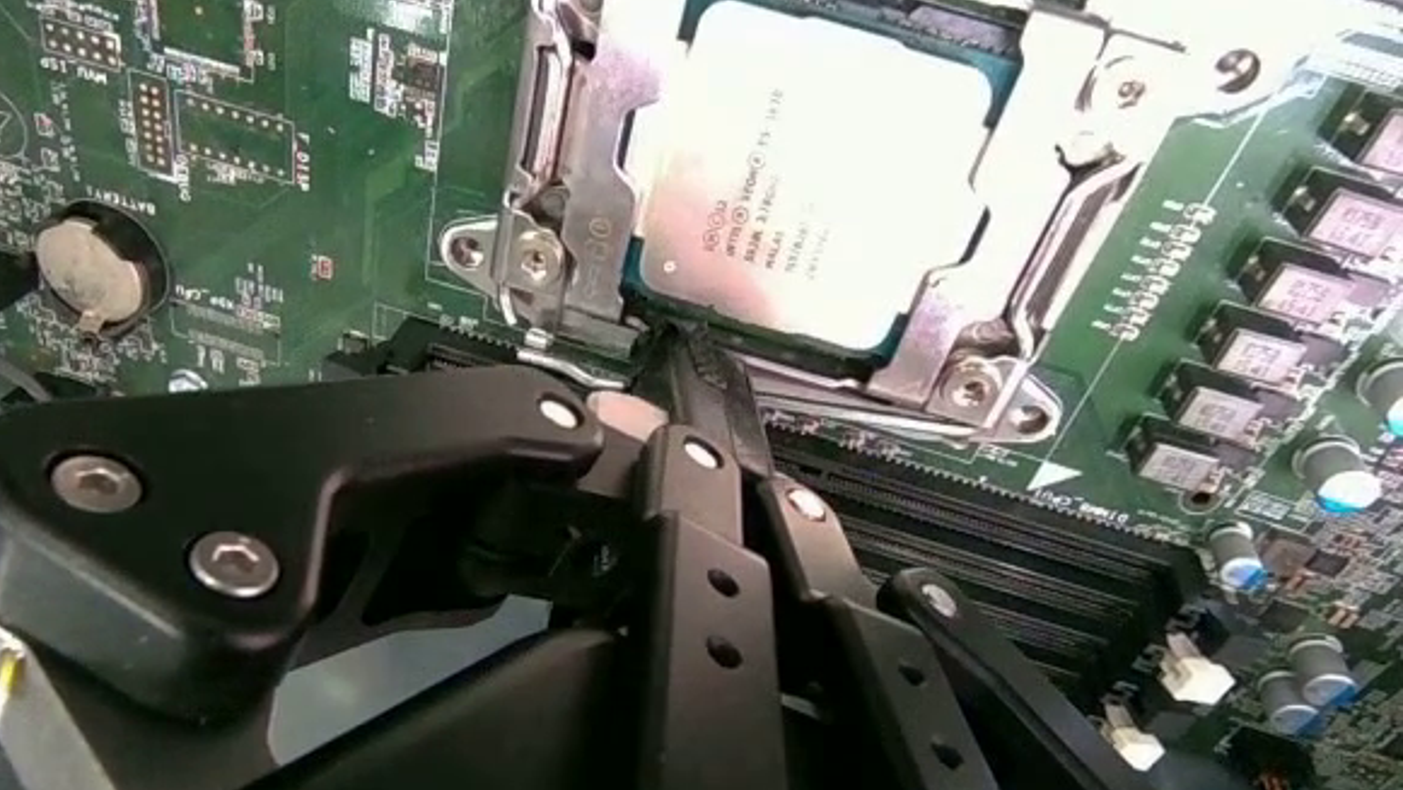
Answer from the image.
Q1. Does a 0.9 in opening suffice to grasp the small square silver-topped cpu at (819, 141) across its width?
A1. no

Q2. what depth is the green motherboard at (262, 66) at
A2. around 14.6 cm

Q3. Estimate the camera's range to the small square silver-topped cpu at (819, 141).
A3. around 12.8 cm

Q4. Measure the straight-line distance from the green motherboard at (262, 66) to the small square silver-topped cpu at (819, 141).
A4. around 8.6 cm

